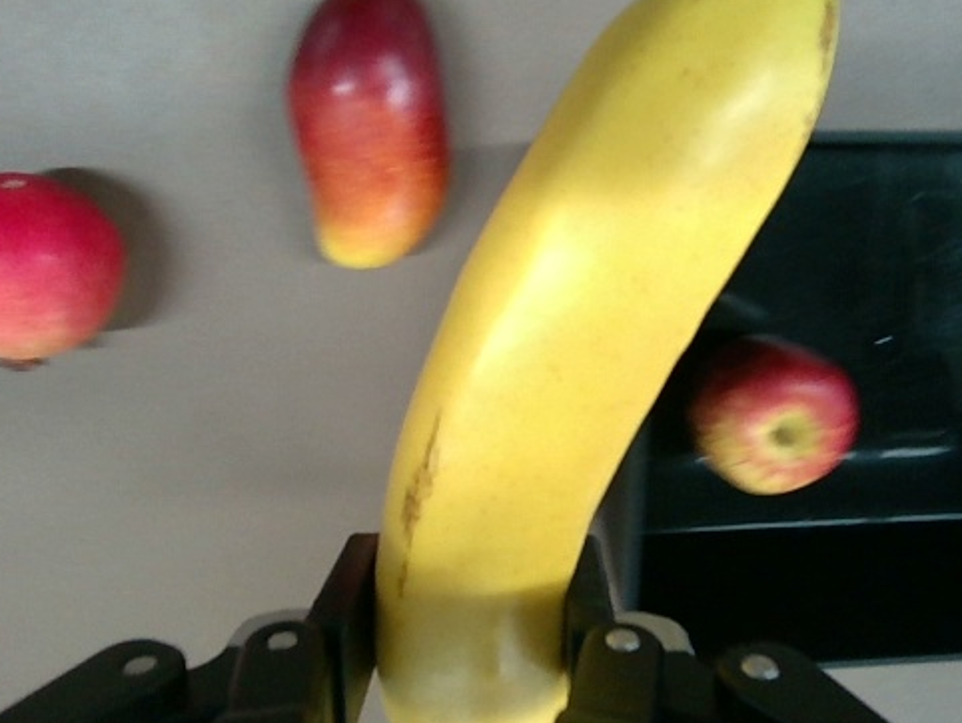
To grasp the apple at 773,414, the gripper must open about 7.5 cm.
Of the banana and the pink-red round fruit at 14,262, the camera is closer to the banana.
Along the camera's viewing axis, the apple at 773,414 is 35.2 cm out.
